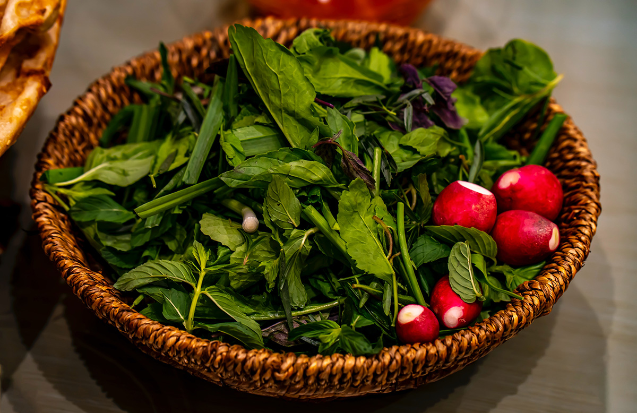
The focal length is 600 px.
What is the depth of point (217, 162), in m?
0.30
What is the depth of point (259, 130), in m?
0.29
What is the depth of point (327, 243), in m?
0.27
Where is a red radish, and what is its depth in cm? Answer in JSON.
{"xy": [524, 237], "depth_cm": 27.8}
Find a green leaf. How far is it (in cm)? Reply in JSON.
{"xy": [276, 83], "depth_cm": 28.0}
